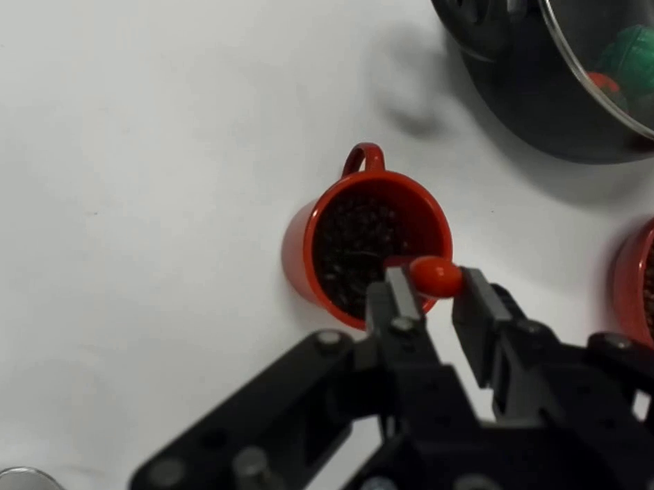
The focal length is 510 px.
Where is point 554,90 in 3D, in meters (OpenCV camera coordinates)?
(0.148, -0.101, 0.329)

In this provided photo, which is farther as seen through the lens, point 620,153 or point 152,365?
point 620,153

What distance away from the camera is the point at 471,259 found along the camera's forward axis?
0.40 metres

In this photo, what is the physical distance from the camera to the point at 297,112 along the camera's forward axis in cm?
36.2

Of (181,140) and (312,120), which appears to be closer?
(181,140)

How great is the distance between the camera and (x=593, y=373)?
101mm

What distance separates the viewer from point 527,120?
37.2 centimetres

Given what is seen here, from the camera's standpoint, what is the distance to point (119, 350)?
324mm

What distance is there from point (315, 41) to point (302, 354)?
305 millimetres

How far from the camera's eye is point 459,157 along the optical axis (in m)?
0.40

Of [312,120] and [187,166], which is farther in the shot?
[312,120]

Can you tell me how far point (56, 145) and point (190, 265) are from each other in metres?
0.11

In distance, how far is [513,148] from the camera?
0.42 m

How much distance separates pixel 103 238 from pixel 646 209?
453 mm

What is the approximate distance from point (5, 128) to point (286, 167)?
171mm

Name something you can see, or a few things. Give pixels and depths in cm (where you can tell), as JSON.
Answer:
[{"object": "red cup", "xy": [297, 254]}, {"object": "spoon", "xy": [436, 276], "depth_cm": 16.2}]

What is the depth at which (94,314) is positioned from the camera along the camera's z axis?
1.048 feet

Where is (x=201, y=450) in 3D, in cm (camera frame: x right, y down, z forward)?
(-2.1, 3.5, 8.8)
